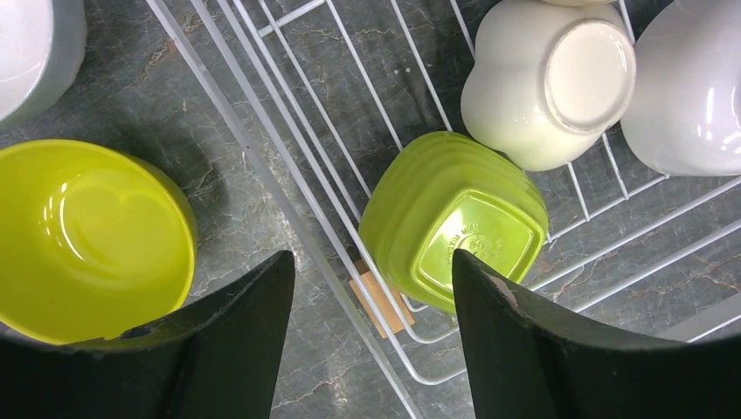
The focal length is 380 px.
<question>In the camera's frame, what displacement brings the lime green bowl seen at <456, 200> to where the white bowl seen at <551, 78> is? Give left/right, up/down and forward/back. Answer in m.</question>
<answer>Right: 0.045 m; up: 0.057 m; back: 0.002 m.</answer>
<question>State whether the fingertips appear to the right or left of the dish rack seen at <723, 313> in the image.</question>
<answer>Left.</answer>
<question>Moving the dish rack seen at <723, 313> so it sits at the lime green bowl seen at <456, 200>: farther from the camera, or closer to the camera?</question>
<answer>Closer.</answer>
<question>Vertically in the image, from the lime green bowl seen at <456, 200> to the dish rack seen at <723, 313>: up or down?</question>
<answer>Down.</answer>
